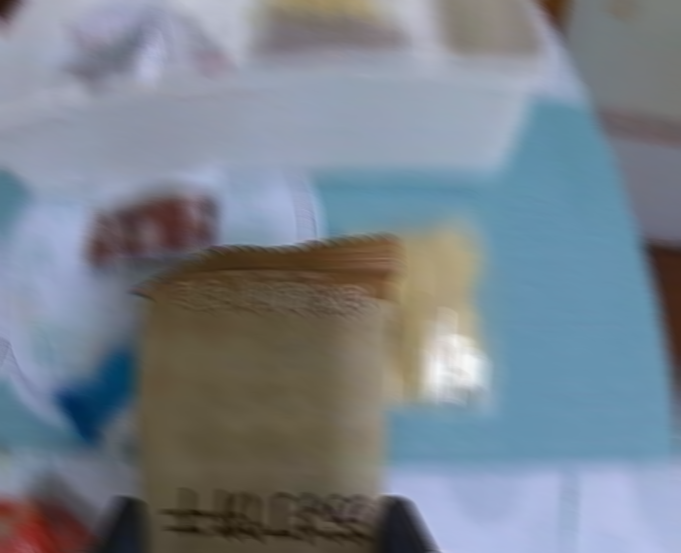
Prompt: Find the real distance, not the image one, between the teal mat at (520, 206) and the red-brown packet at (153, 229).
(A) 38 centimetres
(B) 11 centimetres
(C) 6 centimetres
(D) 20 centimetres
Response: D

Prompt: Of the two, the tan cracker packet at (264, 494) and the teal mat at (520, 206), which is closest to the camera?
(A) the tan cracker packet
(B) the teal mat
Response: A

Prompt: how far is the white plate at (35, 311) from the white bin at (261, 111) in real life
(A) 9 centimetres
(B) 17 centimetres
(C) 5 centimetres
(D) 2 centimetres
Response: B

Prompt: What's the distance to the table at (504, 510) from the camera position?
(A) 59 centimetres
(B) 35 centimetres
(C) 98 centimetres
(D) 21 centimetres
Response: D

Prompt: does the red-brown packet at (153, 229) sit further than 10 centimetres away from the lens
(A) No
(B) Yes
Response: B

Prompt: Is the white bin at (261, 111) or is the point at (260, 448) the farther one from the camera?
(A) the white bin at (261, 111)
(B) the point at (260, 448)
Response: A

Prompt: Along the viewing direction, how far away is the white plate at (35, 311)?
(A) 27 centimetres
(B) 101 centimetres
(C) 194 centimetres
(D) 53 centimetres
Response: A

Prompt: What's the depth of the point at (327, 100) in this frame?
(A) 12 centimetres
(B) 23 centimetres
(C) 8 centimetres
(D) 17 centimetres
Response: B

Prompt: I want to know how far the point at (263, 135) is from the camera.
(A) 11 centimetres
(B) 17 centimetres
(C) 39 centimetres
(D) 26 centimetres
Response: D

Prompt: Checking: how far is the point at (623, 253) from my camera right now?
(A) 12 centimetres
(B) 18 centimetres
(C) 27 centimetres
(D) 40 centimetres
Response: C

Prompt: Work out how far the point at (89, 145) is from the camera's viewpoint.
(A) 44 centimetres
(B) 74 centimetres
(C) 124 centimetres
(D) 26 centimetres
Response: D

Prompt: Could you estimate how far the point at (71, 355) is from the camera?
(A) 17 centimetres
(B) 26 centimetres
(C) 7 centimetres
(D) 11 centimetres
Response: B

